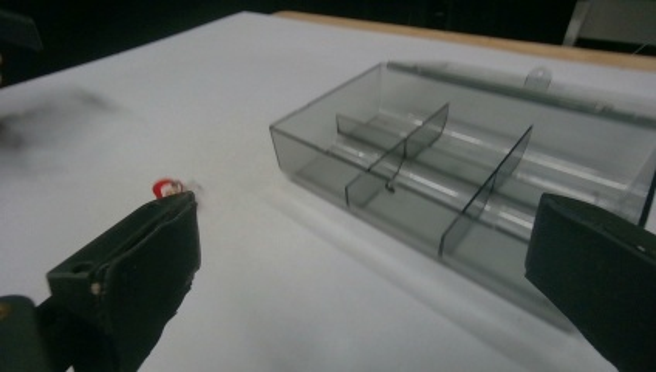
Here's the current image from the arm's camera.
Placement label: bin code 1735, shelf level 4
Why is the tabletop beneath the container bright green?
The tabletop is white, not green.
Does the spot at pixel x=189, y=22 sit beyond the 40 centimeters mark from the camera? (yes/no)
Yes.
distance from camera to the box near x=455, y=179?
22.0 centimeters.
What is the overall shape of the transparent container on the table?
The transparent container is rectangular.
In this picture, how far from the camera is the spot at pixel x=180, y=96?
37.0 centimeters.
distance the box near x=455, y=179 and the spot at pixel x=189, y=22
64.2 centimeters.
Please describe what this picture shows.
The picture shows an open, transparent plastic case with dividers on a white table, with a small red and white object nearby and two dark gripper fingers in the foreground.
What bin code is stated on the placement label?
The stated bin code is 1735.
